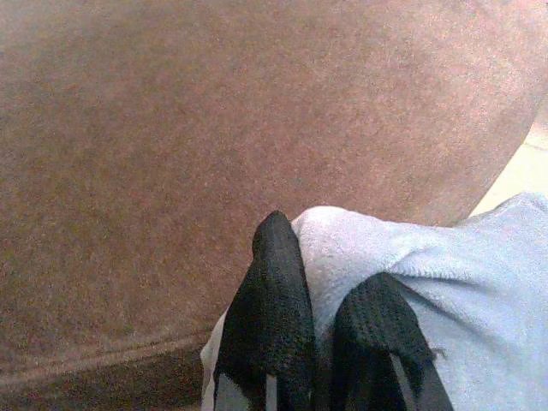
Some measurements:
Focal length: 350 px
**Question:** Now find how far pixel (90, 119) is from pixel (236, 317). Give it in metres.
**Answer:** 0.155 m.

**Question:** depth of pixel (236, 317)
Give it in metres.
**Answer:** 0.067 m.

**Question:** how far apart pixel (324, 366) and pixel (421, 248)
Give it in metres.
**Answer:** 0.036 m.

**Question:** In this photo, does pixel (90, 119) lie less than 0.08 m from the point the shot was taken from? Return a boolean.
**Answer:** False

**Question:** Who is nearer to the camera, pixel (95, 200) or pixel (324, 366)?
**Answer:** Pixel (324, 366).

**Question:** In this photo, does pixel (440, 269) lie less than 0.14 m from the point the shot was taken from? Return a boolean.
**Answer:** True

